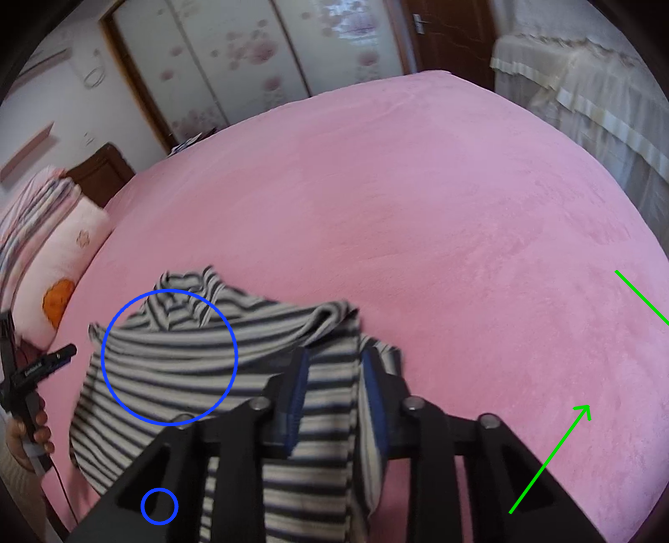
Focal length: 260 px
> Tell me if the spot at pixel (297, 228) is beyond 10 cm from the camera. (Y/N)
Y.
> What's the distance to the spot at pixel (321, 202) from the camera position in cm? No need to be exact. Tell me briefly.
I'd estimate 33 cm.
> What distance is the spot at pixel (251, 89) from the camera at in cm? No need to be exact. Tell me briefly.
Depth: 142 cm.
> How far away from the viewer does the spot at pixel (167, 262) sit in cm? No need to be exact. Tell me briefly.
Approximately 38 cm.
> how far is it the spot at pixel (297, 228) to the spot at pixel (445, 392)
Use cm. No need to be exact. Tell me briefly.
Around 25 cm.
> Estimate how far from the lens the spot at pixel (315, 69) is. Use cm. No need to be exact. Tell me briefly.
Somewhere near 131 cm.
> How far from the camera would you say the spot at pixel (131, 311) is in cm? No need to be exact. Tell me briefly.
I'd say 34 cm.
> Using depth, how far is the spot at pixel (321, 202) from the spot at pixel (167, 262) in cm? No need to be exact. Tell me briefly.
Best guess: 29 cm.
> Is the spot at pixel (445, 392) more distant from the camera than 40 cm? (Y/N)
N.
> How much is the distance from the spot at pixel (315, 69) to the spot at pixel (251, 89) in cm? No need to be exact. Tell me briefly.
Roughly 51 cm.
